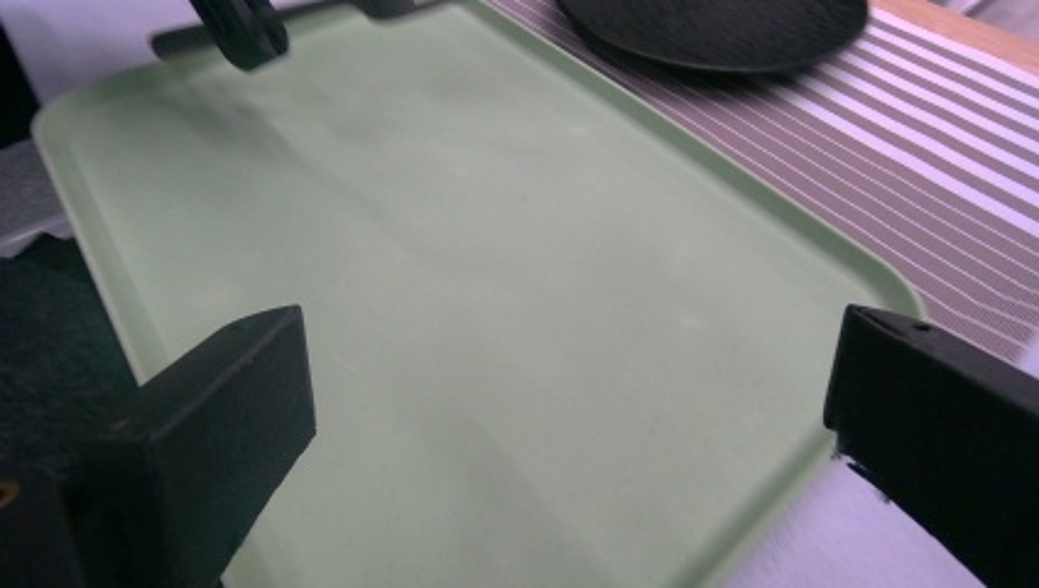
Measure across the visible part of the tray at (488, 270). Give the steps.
Physical size ~ 33.1 cm
Edge pixels: (104, 295), (907, 295)
Size in pixels = 907 - 104 = 803 px
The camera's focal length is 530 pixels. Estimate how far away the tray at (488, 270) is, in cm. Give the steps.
Depth = focal length * physical size / size in pixels = 530 * 33.1 / 803 = 21.8 cm
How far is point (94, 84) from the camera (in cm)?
29.7
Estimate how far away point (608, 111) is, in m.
0.30
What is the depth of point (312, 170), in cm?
27.4
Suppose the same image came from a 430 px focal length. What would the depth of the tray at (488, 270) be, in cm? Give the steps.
Depth = focal length * physical size / size in pixels = 430 * 33.1 / 803 = 17.7 cm
